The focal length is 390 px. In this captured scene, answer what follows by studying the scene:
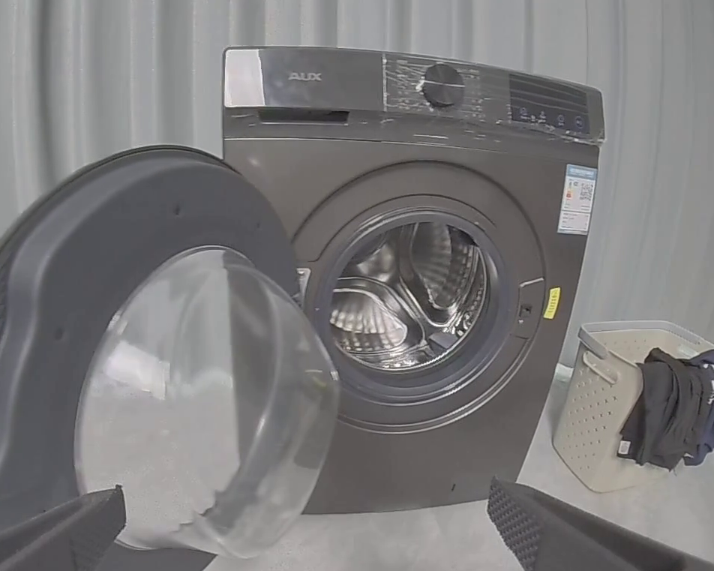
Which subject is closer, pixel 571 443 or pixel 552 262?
pixel 552 262

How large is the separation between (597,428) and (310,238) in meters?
0.800

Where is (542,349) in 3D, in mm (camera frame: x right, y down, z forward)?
(340, 113, 685)

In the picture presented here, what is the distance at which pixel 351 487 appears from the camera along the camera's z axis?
714 mm

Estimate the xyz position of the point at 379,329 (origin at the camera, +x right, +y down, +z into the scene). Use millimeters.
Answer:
(53, 102, 901)

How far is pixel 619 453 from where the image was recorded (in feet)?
2.442

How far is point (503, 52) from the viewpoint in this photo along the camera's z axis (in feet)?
3.403

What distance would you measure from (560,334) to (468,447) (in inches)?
10.87

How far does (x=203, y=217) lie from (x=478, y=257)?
478 millimetres

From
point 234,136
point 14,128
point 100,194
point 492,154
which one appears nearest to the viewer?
point 100,194

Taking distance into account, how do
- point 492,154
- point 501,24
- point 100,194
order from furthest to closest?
1. point 501,24
2. point 492,154
3. point 100,194

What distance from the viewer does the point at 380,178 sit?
0.549 m

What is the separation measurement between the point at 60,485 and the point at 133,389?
0.274 feet

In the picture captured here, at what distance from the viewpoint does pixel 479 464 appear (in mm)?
750

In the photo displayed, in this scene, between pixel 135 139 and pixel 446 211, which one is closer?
pixel 446 211

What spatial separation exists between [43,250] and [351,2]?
3.546 feet

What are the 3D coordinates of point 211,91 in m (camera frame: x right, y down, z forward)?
(-0.369, -0.518, 0.920)

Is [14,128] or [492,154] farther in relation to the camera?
[14,128]

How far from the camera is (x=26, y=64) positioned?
2.352 feet

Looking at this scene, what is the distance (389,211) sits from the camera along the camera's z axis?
567 millimetres

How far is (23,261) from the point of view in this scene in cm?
17.5

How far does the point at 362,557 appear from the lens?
2.162 ft

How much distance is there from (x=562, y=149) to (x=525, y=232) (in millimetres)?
144
